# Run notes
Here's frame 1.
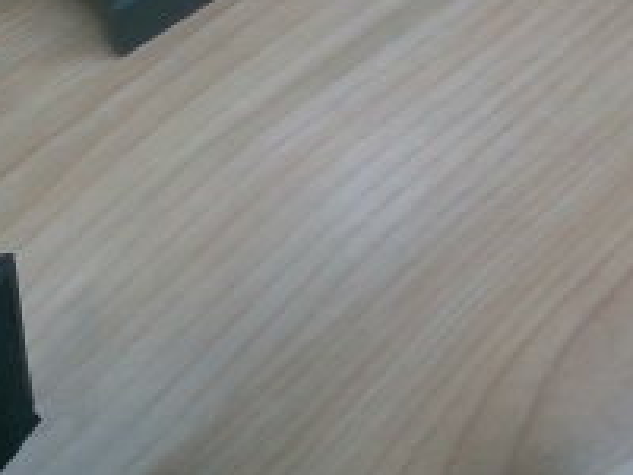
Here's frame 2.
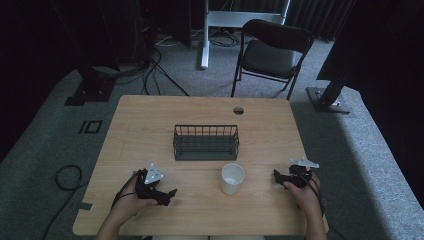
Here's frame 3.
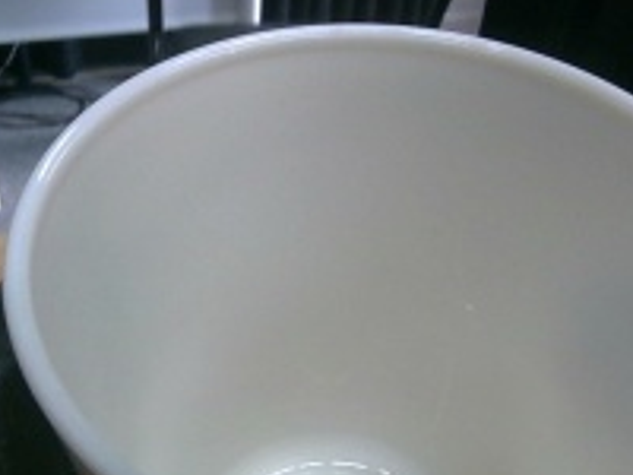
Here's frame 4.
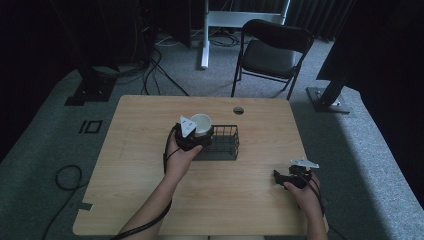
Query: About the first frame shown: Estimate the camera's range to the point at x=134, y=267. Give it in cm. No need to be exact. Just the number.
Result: 14
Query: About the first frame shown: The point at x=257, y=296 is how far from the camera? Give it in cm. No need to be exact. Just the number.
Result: 14
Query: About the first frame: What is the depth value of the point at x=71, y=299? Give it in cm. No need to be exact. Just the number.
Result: 13
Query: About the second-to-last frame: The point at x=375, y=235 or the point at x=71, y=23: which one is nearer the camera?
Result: point at x=375, y=235
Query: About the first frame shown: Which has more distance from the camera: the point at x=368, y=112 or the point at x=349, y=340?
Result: point at x=368, y=112
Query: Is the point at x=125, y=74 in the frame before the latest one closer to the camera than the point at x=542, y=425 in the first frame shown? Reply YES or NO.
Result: NO
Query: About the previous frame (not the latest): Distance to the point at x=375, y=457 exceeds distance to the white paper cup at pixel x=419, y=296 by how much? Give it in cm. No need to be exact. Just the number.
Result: 3
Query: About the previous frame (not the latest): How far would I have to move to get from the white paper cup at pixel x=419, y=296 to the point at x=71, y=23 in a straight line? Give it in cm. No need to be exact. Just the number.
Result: 171
